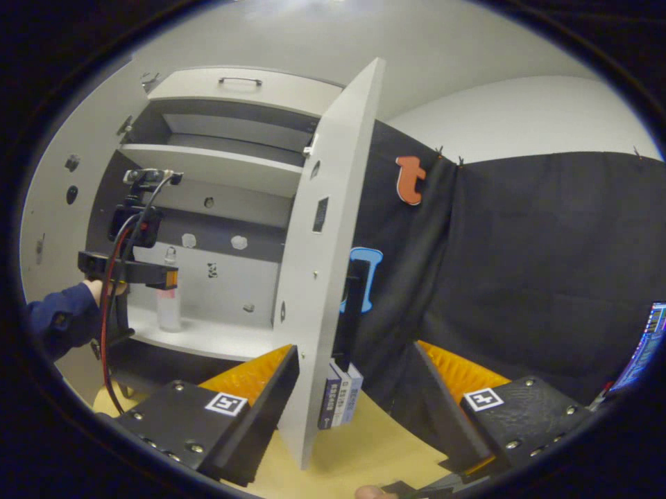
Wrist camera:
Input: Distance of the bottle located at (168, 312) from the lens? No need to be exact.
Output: 0.44 m
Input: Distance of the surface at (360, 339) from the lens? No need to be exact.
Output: 0.99 m
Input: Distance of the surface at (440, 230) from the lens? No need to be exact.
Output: 1.06 m
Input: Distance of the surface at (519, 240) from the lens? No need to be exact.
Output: 0.70 m
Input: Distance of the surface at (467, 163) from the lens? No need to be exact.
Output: 1.07 m
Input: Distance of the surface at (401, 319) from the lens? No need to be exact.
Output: 1.06 m
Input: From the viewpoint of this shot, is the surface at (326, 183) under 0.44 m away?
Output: yes
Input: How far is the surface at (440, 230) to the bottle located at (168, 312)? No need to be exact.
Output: 1.20 m
